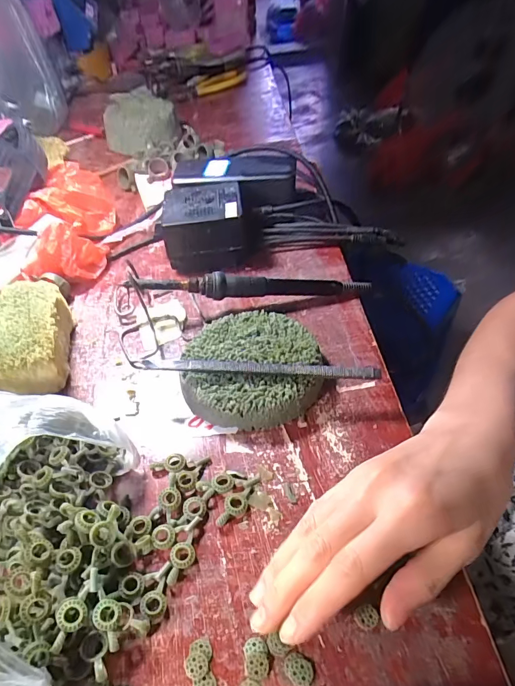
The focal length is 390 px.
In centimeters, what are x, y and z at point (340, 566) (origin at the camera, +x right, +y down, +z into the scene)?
(3.6, 9.8, 15.5)

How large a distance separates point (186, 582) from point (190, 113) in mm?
774

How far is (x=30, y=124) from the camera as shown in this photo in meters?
0.699

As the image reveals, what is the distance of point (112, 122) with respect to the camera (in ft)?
2.157

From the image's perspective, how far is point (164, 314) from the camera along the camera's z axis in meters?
0.370

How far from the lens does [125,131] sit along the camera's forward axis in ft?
2.165

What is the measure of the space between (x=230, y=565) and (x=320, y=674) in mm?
69

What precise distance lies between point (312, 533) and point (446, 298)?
778 mm

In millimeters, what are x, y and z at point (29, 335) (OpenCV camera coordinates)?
(-173, 0, 293)

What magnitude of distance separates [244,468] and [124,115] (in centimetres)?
58.6

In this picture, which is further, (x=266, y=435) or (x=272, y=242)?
(x=272, y=242)

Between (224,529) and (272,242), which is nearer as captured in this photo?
(224,529)

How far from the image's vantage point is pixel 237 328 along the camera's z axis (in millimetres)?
316

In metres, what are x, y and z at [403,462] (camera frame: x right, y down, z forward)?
(0.070, 0.061, 0.187)

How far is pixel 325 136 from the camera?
2591mm

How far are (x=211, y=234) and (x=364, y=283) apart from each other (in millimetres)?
148

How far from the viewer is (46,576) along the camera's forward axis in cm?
17.4

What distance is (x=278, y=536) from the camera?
0.212 metres

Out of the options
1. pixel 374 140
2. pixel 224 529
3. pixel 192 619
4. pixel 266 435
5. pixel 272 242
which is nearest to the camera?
pixel 192 619

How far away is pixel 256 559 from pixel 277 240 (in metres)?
0.324

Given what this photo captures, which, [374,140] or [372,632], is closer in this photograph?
[372,632]

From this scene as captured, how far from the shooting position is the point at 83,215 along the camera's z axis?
45.5 cm

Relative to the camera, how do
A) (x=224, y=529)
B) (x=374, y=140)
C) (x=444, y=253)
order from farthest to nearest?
1. (x=374, y=140)
2. (x=444, y=253)
3. (x=224, y=529)
